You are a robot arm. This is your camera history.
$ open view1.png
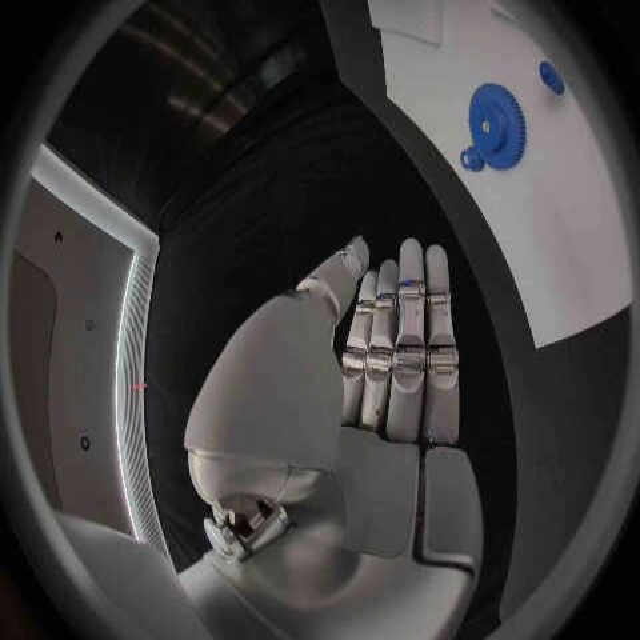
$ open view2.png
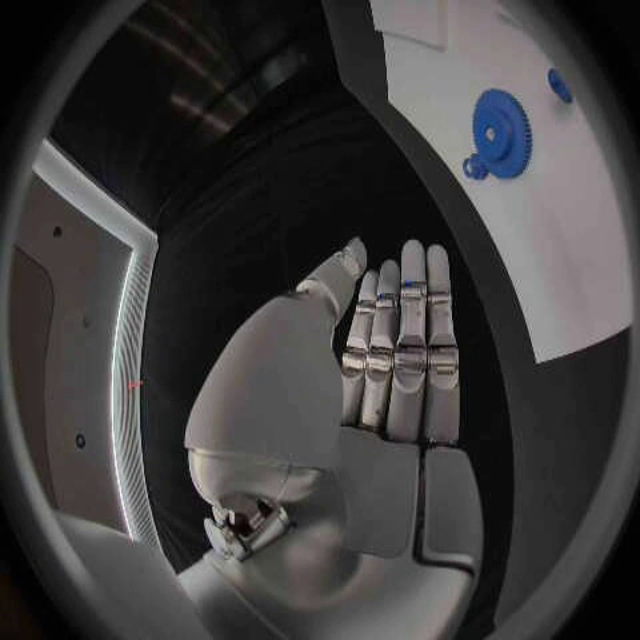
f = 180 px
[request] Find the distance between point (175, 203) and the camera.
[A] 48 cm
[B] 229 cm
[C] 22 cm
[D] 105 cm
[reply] [D] 105 cm
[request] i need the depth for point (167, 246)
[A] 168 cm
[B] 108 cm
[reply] [B] 108 cm
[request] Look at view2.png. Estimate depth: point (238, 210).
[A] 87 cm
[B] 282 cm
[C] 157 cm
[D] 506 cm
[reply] [A] 87 cm
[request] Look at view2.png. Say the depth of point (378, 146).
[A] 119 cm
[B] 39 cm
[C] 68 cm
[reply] [C] 68 cm
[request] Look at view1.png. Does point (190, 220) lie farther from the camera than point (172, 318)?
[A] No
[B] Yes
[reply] [B] Yes
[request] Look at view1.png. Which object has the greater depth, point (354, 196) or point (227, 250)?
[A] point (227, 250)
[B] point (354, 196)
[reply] [A] point (227, 250)
